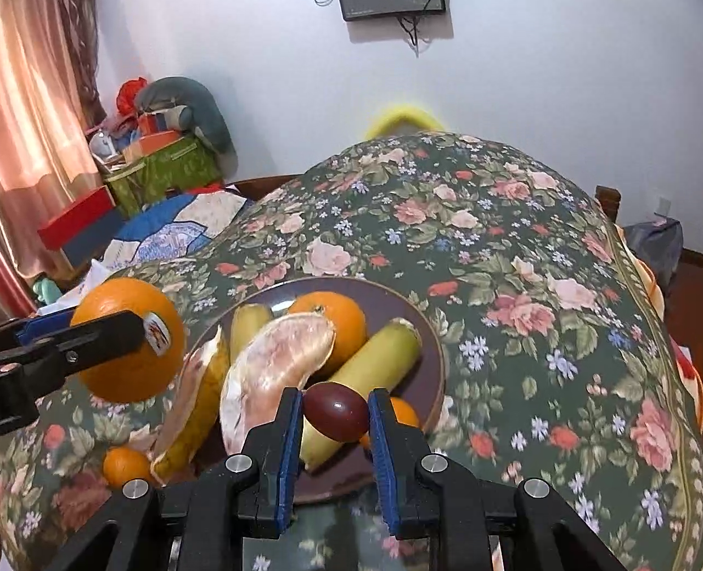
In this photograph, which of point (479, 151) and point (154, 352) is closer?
point (154, 352)

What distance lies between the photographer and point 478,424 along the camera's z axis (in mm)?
191

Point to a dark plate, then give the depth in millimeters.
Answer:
[397,305], 269 millimeters

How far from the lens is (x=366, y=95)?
1295 millimetres

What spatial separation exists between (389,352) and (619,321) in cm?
23.6

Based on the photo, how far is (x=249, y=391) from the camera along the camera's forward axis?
171 millimetres

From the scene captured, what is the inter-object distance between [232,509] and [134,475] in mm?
162

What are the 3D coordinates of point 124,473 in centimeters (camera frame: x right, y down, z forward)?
(-14.3, 11.6, 15.4)

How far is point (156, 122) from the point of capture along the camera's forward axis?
1348mm

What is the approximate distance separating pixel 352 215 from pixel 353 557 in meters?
0.374

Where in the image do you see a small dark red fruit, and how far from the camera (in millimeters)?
(336, 412), 111 millimeters

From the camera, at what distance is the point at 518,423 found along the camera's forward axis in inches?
7.43

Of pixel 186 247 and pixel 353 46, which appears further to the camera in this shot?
pixel 353 46

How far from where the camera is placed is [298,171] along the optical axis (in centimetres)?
163.4

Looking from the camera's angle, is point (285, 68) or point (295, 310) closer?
point (295, 310)

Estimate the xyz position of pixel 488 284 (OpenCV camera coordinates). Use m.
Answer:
(0.127, -0.002, 0.296)

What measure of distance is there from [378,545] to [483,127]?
4.772 ft

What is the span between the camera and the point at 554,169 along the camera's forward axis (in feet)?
3.994

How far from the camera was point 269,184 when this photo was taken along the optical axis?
38.55 inches
